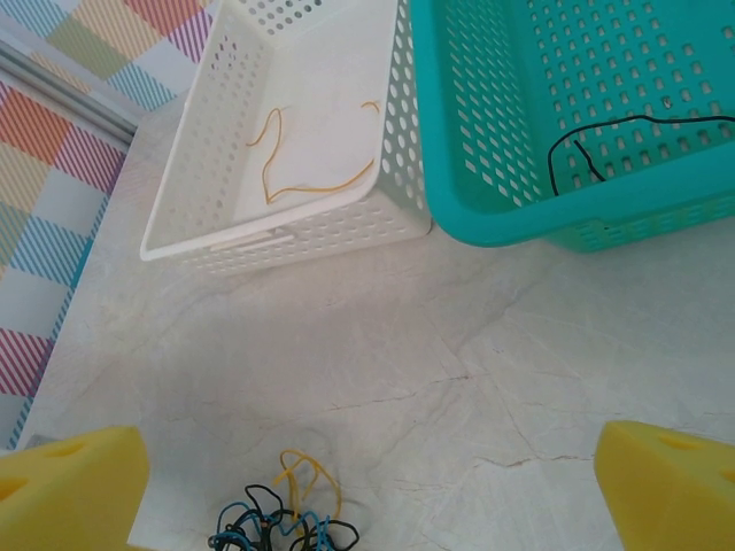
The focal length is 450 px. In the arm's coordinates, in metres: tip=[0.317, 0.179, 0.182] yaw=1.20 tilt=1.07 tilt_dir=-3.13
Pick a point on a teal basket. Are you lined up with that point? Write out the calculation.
Teal basket: pixel (517, 74)
Where the gripper would land, going straight down: (565, 486)
Error right in the picture ~ 0.027 m (measured in the arm's xy plane; from this camera angle, the point appears left of the landing spot)
Error up in the picture ~ 0.254 m
Picture right, in the arm's axes = (cos(yaw), sin(yaw)) = (cos(1.20), sin(1.20)) = (0.362, 0.932)
Picture up, in the arm's axes = (-sin(yaw), cos(yaw)) = (-0.932, 0.362)
Move = error right * picture right + error up * picture up = 0.027 * (0.362, 0.932) + 0.254 * (-0.932, 0.362) = (-0.227, 0.117) m
Target = tip + move = (0.317, 0.179) + (-0.227, 0.117) = (0.090, 0.296) m
Length of the move = sqrt((-0.227)**2 + 0.117**2) = 0.255 m
Lined up (within 0.02 m)? 0.255 >= 0.02, so no
